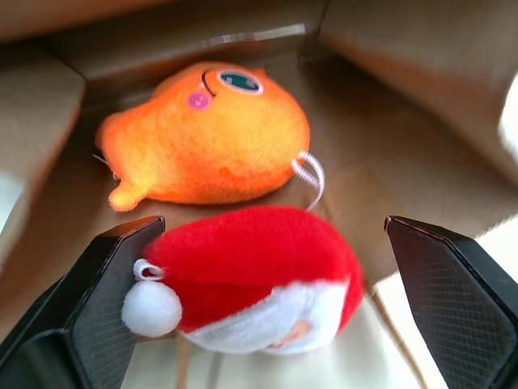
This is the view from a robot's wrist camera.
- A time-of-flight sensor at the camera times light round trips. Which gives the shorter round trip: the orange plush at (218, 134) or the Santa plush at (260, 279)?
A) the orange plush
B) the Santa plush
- B)
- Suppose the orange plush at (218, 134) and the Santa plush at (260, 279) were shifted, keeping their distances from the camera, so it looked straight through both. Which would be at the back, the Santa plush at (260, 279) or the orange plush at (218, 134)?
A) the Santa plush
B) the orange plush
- B)
